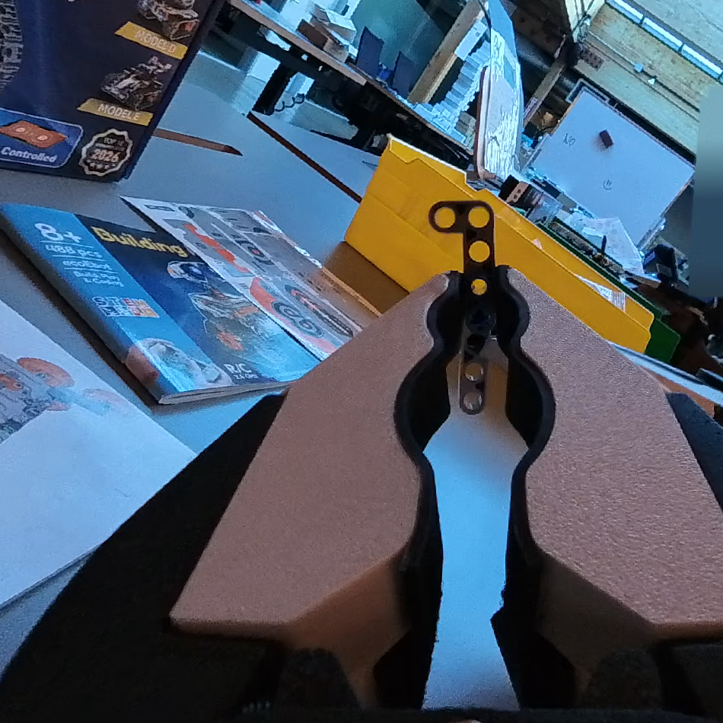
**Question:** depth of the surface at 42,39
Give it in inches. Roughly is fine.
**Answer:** about 12 in

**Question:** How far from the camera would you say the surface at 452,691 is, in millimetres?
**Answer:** about 201 mm

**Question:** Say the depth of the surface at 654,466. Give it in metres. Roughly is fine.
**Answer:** about 0.08 m

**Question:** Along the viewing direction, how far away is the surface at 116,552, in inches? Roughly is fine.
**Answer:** about 3 in

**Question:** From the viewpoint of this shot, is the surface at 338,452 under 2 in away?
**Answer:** no

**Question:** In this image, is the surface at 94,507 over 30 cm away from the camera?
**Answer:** no

